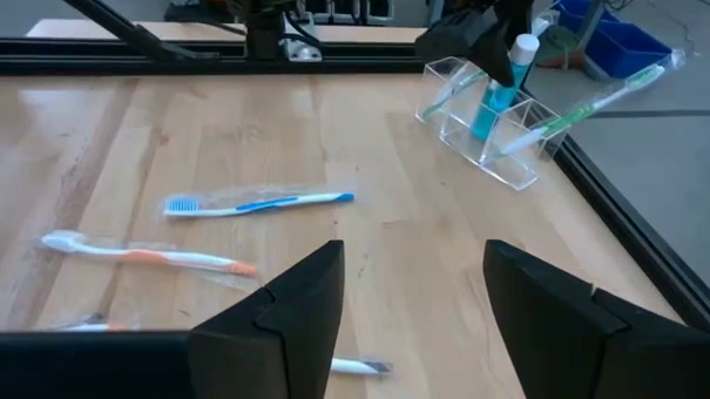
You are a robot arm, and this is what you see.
Query: How much do the fingers need to go left or right to get in line with the pale toothbrush near (648, 75), in cm?
Result: 24.9 centimeters right.
Query: Looking at this frame, how far are the fingertips from the cap near (525, 47), in cm?
Result: 34.0 centimeters.
Query: From this vantage point, how far off is the pale toothbrush near (648, 75), in cm?
Result: 36.0 centimeters.
